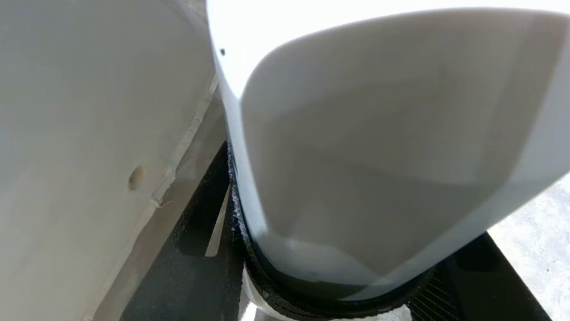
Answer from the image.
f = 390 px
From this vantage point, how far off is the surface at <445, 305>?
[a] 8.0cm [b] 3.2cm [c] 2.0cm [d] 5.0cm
a
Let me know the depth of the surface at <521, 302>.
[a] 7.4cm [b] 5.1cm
a
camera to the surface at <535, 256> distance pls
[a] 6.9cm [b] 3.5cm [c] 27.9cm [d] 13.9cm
c
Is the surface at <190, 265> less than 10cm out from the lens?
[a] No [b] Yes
b
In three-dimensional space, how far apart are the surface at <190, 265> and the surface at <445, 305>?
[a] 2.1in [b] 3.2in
a
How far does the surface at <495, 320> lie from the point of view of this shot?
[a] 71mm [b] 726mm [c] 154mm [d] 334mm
a
